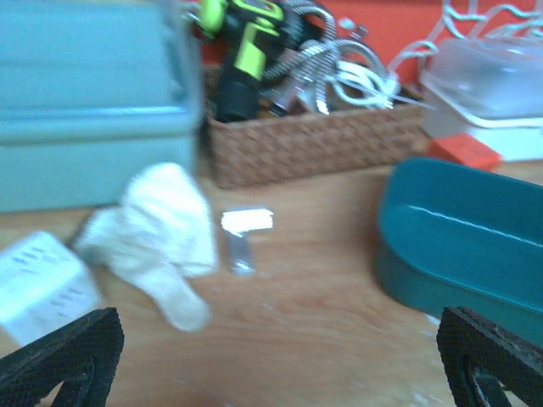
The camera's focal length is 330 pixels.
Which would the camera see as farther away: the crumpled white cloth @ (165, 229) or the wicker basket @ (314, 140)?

the wicker basket

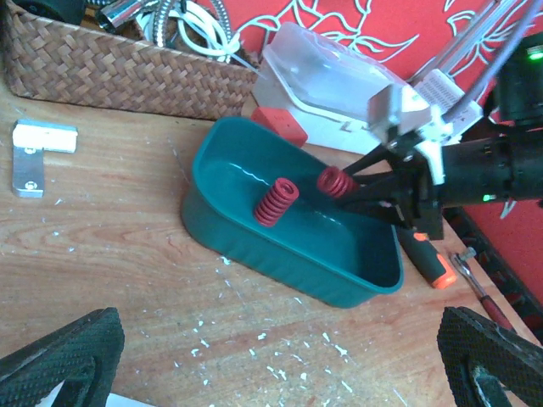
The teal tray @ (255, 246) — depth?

0.295 meters

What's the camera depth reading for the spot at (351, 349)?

0.332 meters

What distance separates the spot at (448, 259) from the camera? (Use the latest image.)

0.578 meters

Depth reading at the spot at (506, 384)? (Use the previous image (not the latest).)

0.067 meters

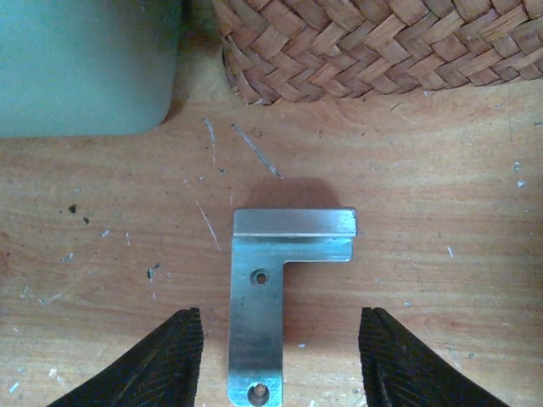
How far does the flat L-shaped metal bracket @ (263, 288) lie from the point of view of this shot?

0.125 meters

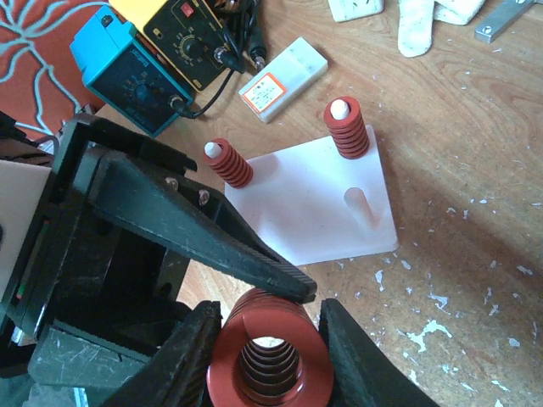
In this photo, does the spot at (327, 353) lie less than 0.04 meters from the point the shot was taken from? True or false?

false

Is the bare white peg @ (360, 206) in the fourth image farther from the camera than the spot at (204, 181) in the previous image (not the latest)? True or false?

true

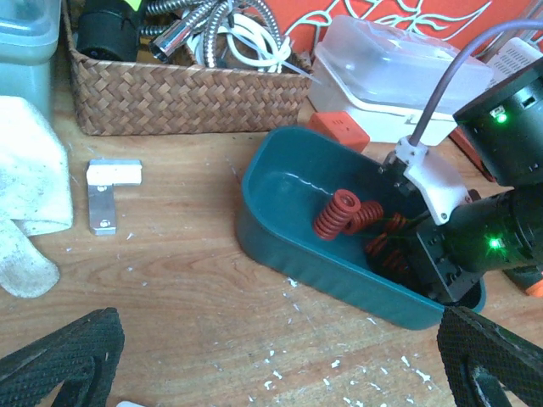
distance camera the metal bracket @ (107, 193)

0.293 meters

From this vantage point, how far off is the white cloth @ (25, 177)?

0.244 meters

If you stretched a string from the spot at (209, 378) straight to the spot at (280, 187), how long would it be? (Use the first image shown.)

0.227 meters

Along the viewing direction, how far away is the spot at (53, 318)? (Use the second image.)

0.216 meters

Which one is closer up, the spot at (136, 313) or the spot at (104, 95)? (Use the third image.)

the spot at (104, 95)

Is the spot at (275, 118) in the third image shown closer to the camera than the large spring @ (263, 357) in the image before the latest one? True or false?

false

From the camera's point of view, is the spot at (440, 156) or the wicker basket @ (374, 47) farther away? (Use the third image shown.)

the spot at (440, 156)

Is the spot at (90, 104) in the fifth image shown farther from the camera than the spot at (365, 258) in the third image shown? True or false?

true

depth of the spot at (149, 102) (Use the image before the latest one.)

0.435 meters

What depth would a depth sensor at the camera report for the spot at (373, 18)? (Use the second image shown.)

0.643 meters

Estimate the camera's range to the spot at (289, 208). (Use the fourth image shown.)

0.310 meters

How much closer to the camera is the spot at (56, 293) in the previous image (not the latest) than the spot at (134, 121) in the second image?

0.272 meters

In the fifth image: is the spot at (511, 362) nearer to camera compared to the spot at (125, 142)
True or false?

true

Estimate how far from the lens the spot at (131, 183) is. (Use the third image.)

0.145 meters

